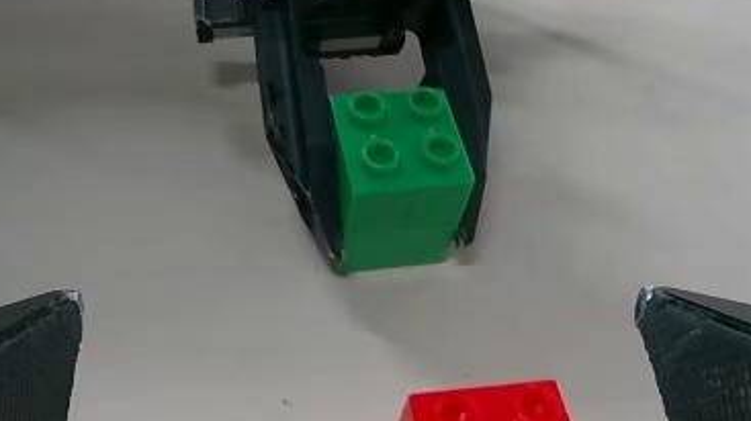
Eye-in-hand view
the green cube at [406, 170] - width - 3.2 centimetres
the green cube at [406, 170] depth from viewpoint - 19.5 centimetres
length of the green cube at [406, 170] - 4.5 centimetres
